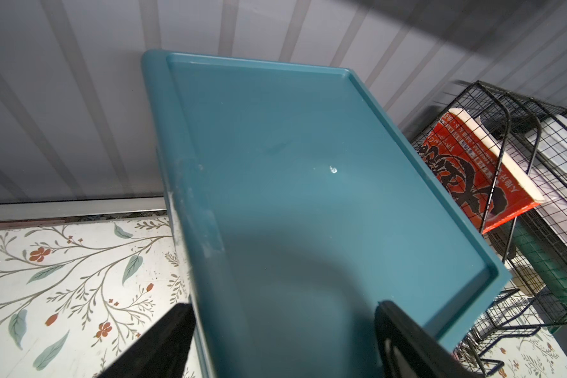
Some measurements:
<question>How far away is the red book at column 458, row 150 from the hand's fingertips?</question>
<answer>About 33.2 cm from the red book at column 458, row 150.</answer>
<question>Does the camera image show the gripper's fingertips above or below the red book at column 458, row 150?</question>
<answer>In the camera image, the gripper's fingertips are below the red book at column 458, row 150.</answer>
